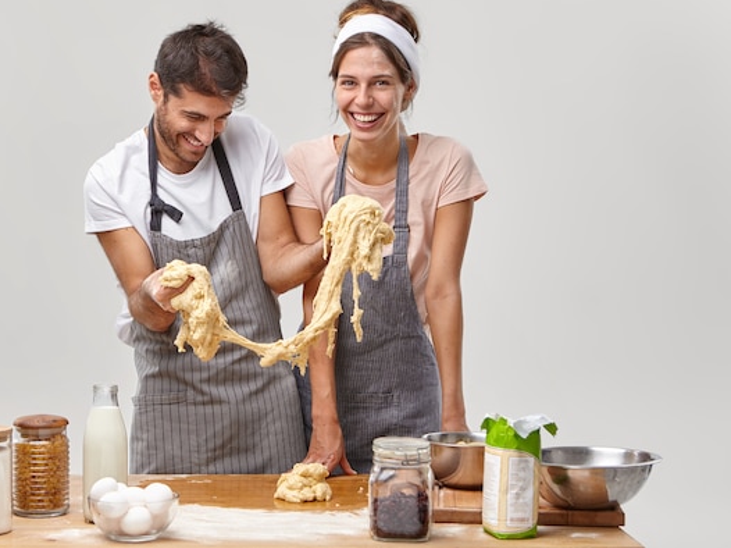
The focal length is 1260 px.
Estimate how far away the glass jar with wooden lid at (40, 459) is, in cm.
346.3
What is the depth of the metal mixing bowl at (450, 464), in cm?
354.5
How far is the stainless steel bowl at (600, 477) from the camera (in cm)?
336.5
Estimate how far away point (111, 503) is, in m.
3.198
